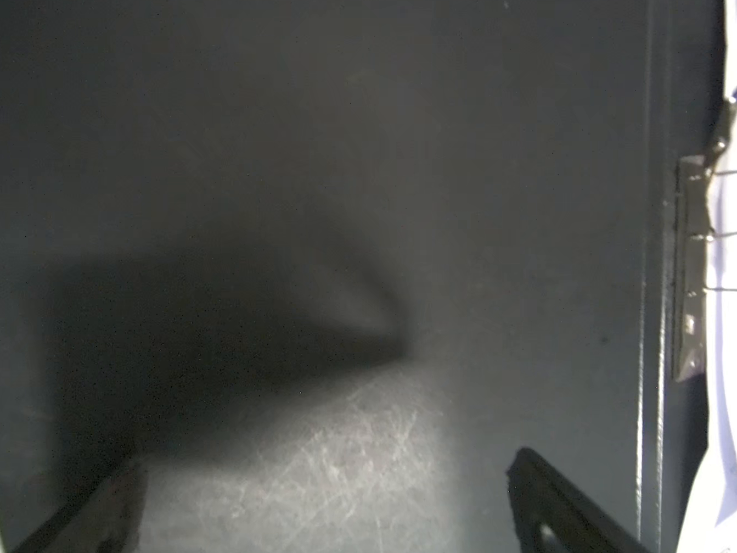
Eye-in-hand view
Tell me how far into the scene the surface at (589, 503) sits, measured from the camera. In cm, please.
8.0 centimeters
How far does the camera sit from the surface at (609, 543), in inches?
2.8 inches
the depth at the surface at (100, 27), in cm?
8.5 centimeters
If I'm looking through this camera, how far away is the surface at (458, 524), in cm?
15.7 centimeters
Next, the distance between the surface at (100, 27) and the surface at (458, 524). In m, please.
0.197 meters
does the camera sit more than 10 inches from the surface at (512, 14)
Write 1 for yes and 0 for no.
0
